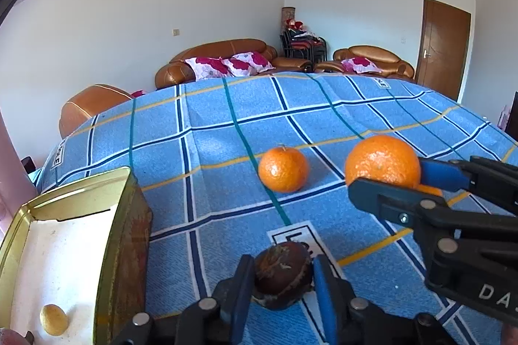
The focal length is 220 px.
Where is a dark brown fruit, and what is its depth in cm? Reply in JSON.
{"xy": [282, 280], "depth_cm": 10.9}
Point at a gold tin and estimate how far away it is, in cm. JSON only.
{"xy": [121, 210], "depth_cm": 12.6}
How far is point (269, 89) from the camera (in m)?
0.313
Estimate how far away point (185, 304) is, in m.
0.130
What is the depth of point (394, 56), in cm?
272.4
